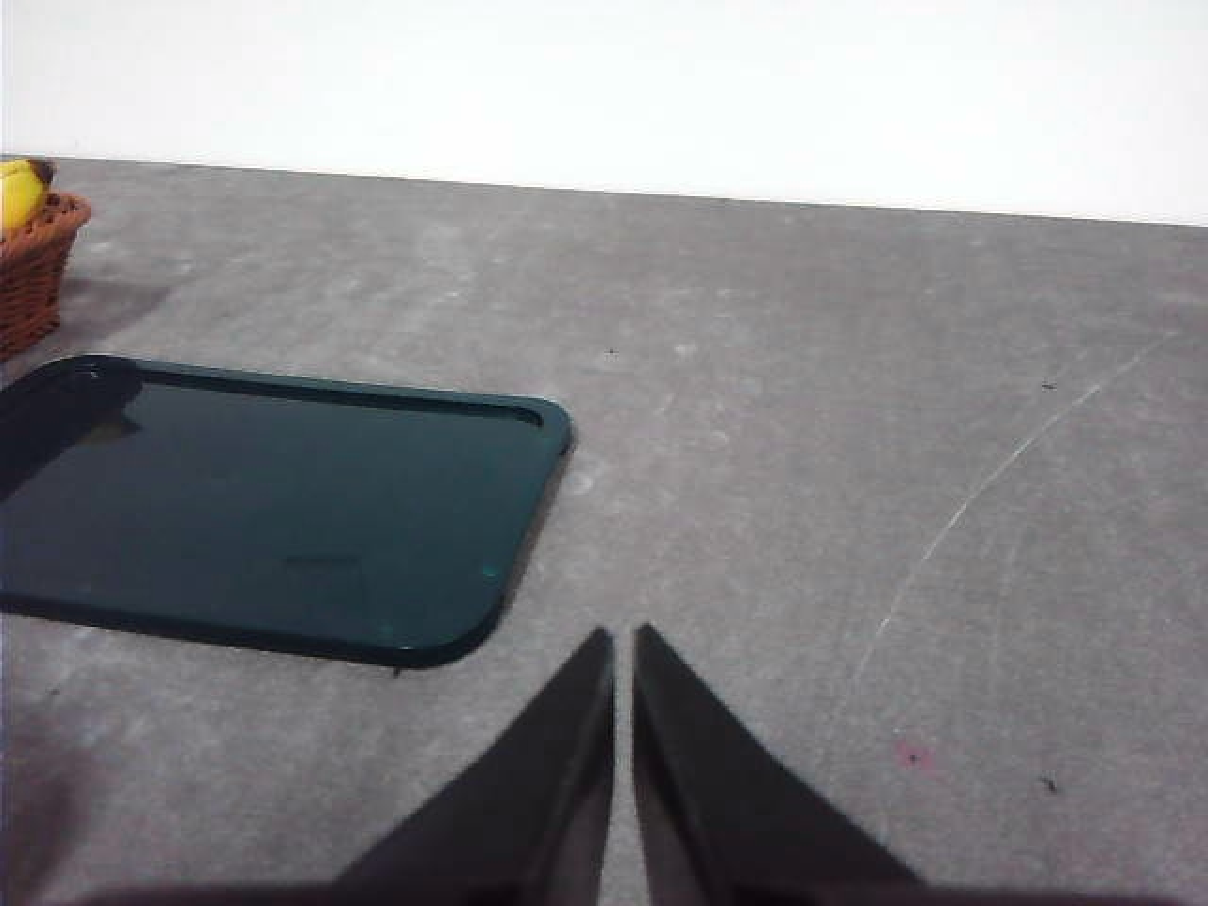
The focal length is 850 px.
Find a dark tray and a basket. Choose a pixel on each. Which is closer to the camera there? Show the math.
Dark tray: at (287, 514), depth ≈ 33.3 cm
Basket: at (34, 250), depth ≈ 42.5 cm
Comparison: 33.3 < 42.5
Closer to the camera: dark tray
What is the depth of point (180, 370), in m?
0.425
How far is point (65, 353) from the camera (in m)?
0.448
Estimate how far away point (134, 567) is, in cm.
30.6
